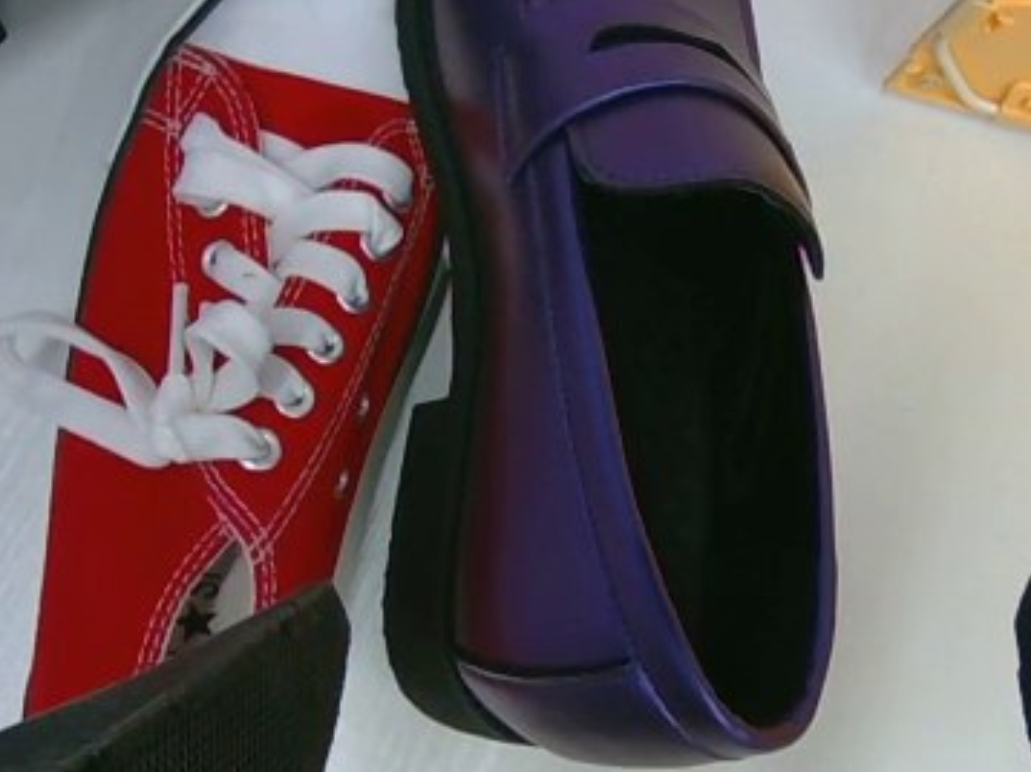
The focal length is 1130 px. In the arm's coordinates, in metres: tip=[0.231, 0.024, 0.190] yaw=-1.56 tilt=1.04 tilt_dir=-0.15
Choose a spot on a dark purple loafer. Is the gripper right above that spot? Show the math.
Dark purple loafer: pixel (614, 528)
Going straight down, the gripper lands at: (575, 610)
Gap right in the image ≈ 0.006 m
Gap up in the image ≈ 0.016 m
Image right, in the arm's axes = (cos(yaw), sin(yaw)) = (cos(-1.56), sin(-1.56)) = (0.011, -1.000)
Image up, in the arm's axes = (-sin(yaw), cos(yaw)) = (1.000, 0.011)
Move = gap right * image right + gap up * image up = 0.006 * (0.011, -1.000) + 0.016 * (1.000, 0.011) = (0.016, -0.006) m
Target = tip + move = (0.231, 0.024) + (0.016, -0.006) = (0.247, 0.018) m
Length of the move = sqrt(0.016^2 + (-0.006)^2) = 0.017 m
Lined up (within 0.02 m)? 0.017 < 0.02, so yes
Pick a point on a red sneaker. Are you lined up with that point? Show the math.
Red sneaker: pixel (260, 269)
Going straight down, the gripper lands at: (575, 610)
Gap right in the image ≈ -0.069 m
Gap up in the image ≈ 0.082 m
Image right, in the arm's axes = (cos(yaw), sin(yaw)) = (cos(-1.56), sin(-1.56)) = (0.011, -1.000)
Image up, in the arm's axes = (-sin(yaw), cos(yaw)) = (1.000, 0.011)
Move = gap right * image right + gap up * image up = -0.069 * (0.011, -1.000) + 0.082 * (1.000, 0.011) = (0.081, 0.070) m
Target = tip + move = (0.231, 0.024) + (0.081, 0.070) = (0.312, 0.094) m
Length of the move = sqrt(0.081^2 + 0.070^2) = 0.107 m
Lined up (within 0.02 m)? 0.107 >= 0.02, so no
